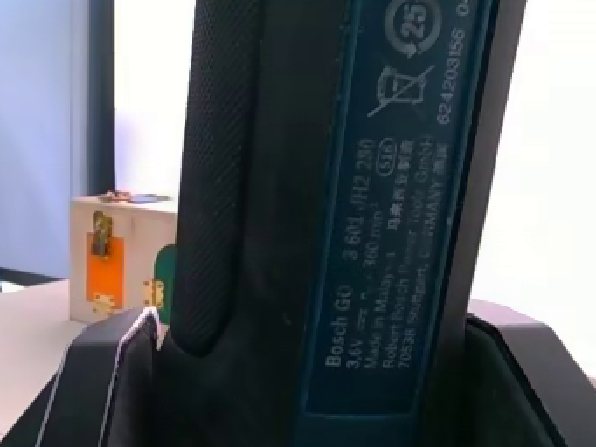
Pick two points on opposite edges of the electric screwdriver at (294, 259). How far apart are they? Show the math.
Physical size ≈ 3.2 cm
Edges: (177, 247), (471, 278)
Size in the image = √((471 - 177)² + (278 - 247)²) = 296 px
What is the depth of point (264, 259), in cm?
7.0
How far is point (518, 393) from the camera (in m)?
0.068
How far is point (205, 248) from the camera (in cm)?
7.4
